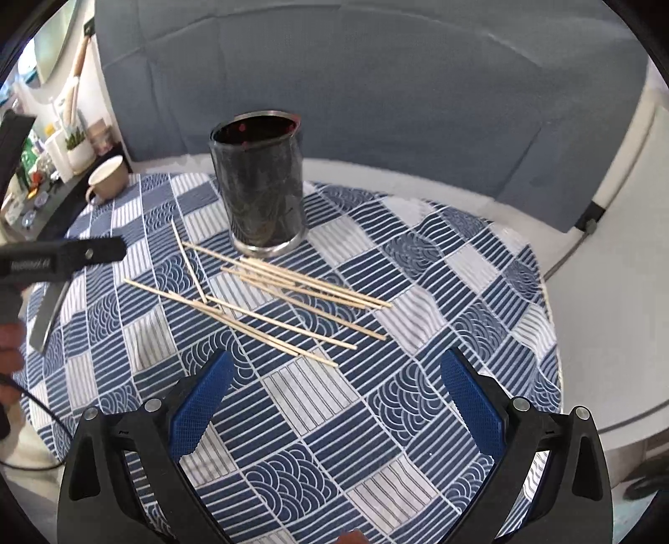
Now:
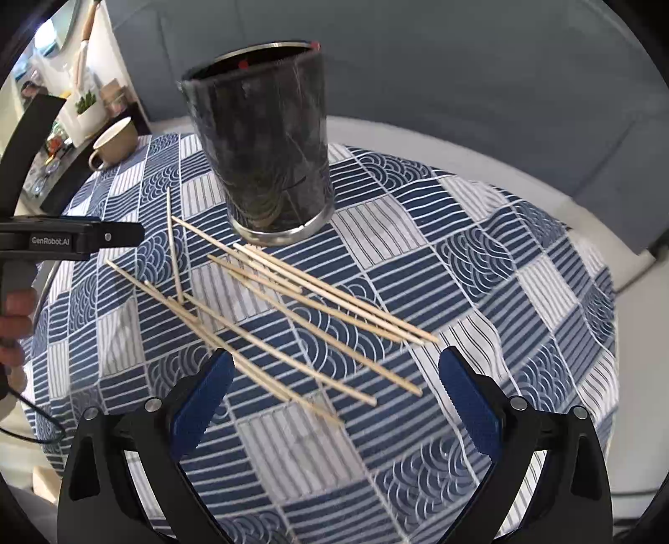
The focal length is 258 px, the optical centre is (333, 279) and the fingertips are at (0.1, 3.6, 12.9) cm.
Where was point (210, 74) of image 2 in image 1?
[237, 140]
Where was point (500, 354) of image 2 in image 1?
[438, 310]
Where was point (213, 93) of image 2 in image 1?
[238, 155]
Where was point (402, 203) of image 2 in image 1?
[355, 220]
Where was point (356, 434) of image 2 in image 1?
[347, 372]
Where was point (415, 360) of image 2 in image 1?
[377, 319]
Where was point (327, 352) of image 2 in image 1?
[318, 321]
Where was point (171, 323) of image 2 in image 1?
[197, 318]
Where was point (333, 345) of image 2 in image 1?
[321, 315]
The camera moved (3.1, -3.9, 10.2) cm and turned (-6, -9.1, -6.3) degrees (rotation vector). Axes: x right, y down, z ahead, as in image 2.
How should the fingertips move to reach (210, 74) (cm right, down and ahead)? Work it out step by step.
Match in image 1: (237, 140)
Lens distortion: too large to triangulate
Estimated depth ≈ 14.2 cm
Right of the camera ≈ -10.0 cm
Down from the camera ≈ -16.7 cm
Offset = (right, down, depth) − fingertips = (-10.0, -16.7, 14.2) − (0.1, 3.6, 12.9) = (-10.1, -20.3, 1.3) cm
Between the fingers? no
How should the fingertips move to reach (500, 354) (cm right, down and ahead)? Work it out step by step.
Match in image 1: (438, 310)
Lens distortion: too large to triangulate
Estimated depth ≈ 18.6 cm
Right of the camera ≈ 14.8 cm
Down from the camera ≈ 6.6 cm
Offset = (right, down, depth) − fingertips = (14.8, 6.6, 18.6) − (0.1, 3.6, 12.9) = (14.7, 3.0, 5.7) cm
Between the fingers? no
